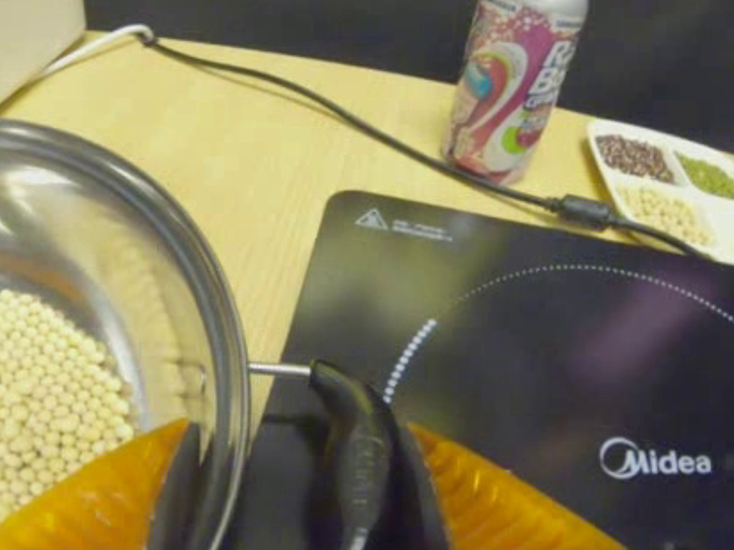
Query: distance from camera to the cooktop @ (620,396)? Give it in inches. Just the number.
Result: 8
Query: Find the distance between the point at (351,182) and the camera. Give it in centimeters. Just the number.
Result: 35
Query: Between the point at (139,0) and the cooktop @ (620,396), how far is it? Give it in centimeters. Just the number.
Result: 63
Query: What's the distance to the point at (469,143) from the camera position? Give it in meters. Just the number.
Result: 0.36
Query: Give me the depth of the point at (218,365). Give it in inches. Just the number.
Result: 6
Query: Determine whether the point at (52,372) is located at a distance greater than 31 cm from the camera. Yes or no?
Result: No.
